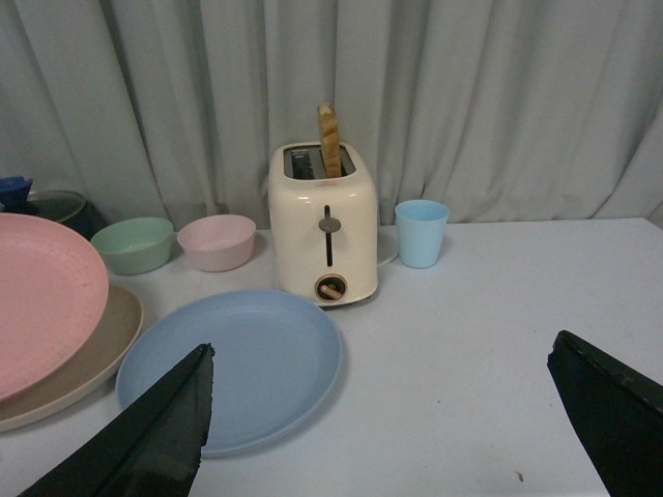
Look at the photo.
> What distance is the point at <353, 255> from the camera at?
493 mm
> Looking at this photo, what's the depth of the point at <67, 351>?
406 mm
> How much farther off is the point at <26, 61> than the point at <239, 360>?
111 mm
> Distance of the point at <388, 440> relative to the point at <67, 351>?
324 mm
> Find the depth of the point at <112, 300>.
537 mm
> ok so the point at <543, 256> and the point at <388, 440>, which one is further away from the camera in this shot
the point at <543, 256>
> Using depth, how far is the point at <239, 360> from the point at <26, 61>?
514 mm
